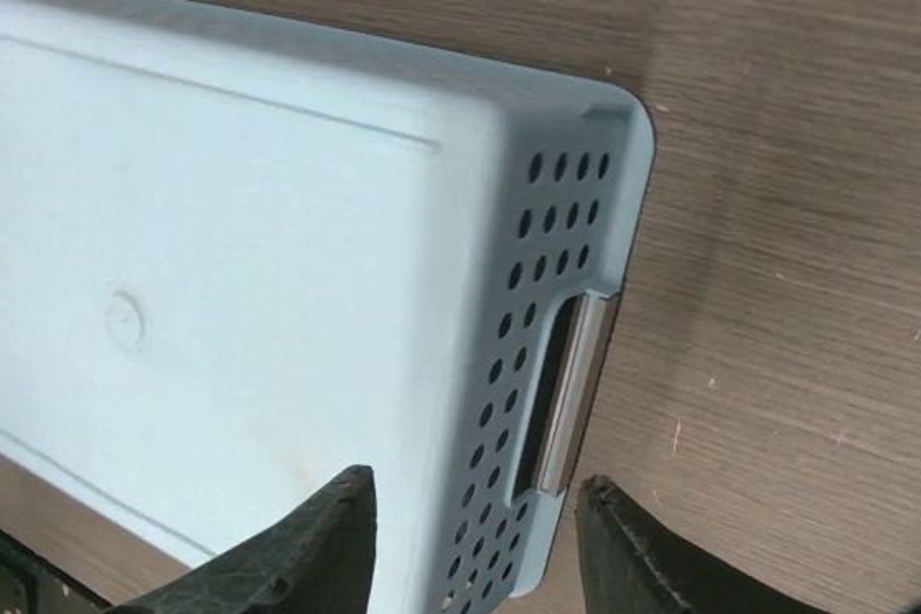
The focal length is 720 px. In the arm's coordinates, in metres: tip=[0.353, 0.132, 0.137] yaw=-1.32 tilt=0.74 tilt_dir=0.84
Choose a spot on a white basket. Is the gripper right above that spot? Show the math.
White basket: at (272, 219)
Spot straight below the gripper: (635, 367)
Error right in the picture ≈ -0.085 m
Error up in the picture ≈ 0.053 m
Picture right, in the arm's axes = (cos(yaw), sin(yaw)) = (cos(-1.32), sin(-1.32)) = (0.248, -0.969)
Picture up, in the arm's axes = (-sin(yaw), cos(yaw)) = (0.969, 0.248)
Move = error right × picture right + error up × picture up = -0.085 × (0.248, -0.969) + 0.053 × (0.969, 0.248) = (0.030, 0.096) m
Target = tip + move = (0.353, 0.132) + (0.030, 0.096) = (0.383, 0.228) m
Distance to move = √(0.030² + 0.096²) = 0.101 m
Lined up (within 0.02 m)? 0.101 ≥ 0.02, so no
